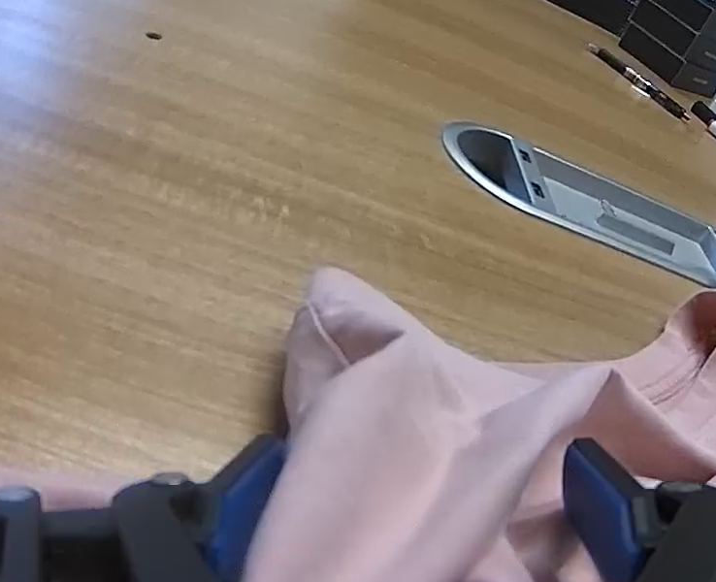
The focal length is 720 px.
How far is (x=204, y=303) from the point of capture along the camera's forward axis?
20.1cm

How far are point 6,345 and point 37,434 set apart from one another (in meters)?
0.027

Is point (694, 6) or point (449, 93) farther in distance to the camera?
point (694, 6)

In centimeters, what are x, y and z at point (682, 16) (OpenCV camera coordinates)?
(34.6, -29.9, 68.6)

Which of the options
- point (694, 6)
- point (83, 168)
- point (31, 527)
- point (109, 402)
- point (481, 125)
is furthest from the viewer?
point (694, 6)

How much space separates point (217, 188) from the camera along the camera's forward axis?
9.64 inches

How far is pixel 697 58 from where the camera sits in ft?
2.281

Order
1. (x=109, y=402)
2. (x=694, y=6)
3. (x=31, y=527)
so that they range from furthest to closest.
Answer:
(x=694, y=6)
(x=109, y=402)
(x=31, y=527)

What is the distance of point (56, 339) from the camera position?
171 mm

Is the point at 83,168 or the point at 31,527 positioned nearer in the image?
the point at 31,527

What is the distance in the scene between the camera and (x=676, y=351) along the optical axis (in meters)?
0.271

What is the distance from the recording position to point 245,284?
215 mm

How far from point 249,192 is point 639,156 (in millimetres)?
321

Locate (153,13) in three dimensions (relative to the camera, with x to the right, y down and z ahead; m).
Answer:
(-0.106, -0.139, 0.337)

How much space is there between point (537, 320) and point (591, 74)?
40.3cm

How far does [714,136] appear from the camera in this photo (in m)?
0.620

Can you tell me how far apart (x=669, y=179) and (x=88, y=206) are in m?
0.383

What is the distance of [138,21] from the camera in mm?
322

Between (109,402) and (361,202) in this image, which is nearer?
(109,402)

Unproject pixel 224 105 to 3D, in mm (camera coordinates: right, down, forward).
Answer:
(-57, -77, 292)

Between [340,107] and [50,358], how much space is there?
0.677 ft

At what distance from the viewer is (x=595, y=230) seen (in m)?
0.342

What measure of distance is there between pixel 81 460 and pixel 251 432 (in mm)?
44
